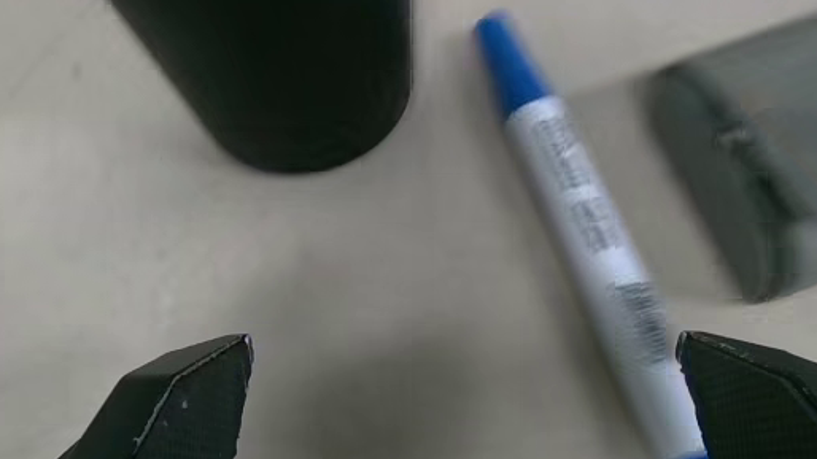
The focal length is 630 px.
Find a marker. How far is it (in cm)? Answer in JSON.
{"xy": [595, 245], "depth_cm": 14.3}
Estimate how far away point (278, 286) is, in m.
0.161
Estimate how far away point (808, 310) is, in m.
0.148
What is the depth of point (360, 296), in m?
0.158
